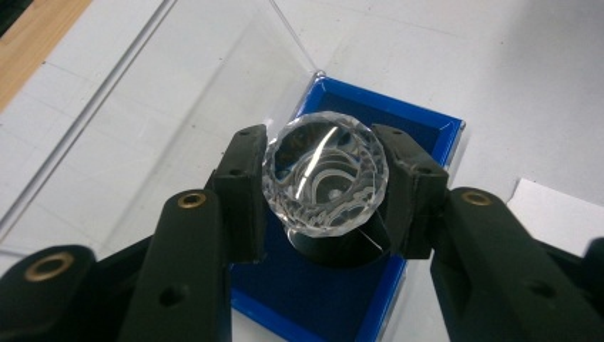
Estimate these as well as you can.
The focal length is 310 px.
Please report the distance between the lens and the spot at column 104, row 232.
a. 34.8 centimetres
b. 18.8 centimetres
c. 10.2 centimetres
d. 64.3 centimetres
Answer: b. 18.8 centimetres
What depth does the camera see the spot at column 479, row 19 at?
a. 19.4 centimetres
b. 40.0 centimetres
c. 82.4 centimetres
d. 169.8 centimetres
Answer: a. 19.4 centimetres
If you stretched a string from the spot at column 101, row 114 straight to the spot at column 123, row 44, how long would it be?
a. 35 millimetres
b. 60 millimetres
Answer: b. 60 millimetres
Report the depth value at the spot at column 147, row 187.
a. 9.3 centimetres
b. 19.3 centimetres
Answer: b. 19.3 centimetres
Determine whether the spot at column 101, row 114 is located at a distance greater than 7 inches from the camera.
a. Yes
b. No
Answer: a. Yes
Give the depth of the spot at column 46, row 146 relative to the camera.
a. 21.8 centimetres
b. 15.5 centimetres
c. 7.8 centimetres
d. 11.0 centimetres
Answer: a. 21.8 centimetres
